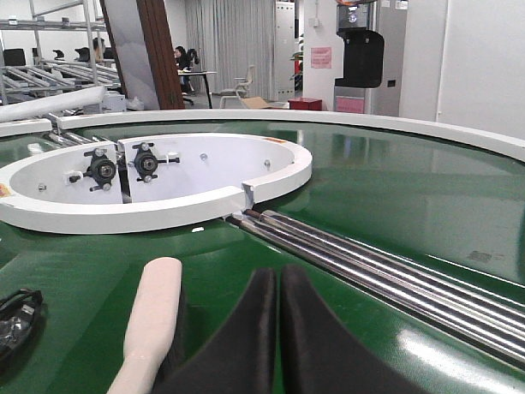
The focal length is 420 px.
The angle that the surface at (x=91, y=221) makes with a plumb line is 2°.
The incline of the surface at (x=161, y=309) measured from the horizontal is 7°.
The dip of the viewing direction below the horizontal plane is 19°.
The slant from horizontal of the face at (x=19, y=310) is 27°.
